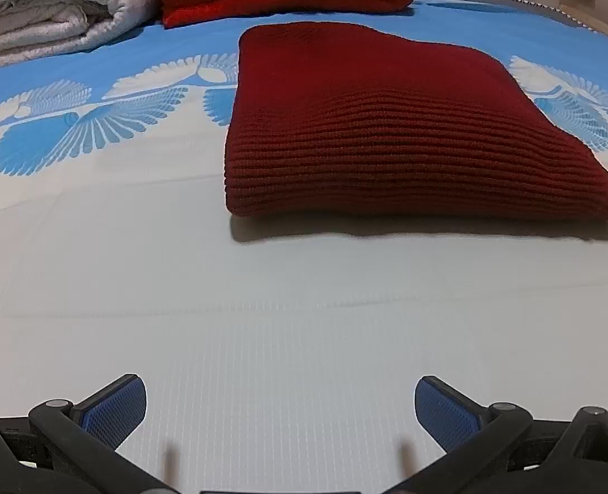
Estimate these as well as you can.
(1) Distance from camera to pixel column 236, row 120: does it exceed 40 centimeters? (yes/no)
Solution: no
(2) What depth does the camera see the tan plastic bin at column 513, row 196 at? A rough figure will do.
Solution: not found
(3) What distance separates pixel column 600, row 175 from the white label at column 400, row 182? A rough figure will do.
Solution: can't see any white label
(4) I'd like the distance from the camera to pixel column 138, row 181. A rough figure will do.
Solution: roughly 33 centimeters
(5) At which pixel can you see a bed, and how far away, in cm?
Solution: column 127, row 296, 24 centimeters
